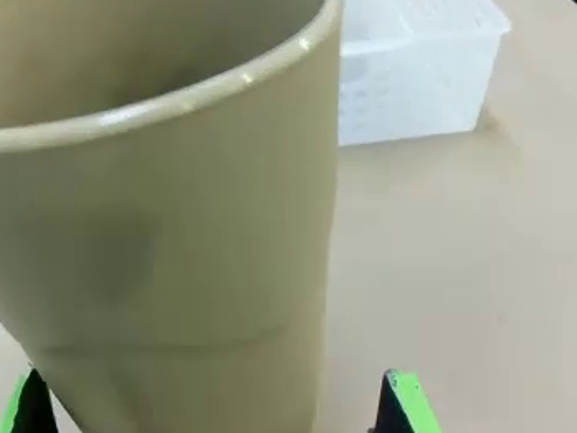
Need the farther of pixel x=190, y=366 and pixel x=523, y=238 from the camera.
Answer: pixel x=523, y=238
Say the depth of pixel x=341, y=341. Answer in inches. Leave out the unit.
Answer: 9.4
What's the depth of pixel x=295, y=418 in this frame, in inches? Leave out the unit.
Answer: 5.3
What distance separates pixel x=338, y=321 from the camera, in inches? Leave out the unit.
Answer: 9.8
